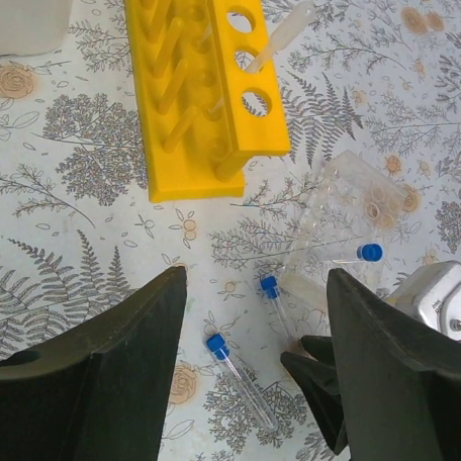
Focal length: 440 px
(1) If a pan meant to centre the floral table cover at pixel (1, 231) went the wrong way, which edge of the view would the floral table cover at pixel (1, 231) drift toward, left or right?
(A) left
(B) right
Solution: A
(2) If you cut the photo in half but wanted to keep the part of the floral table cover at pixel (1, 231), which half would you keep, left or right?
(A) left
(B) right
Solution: A
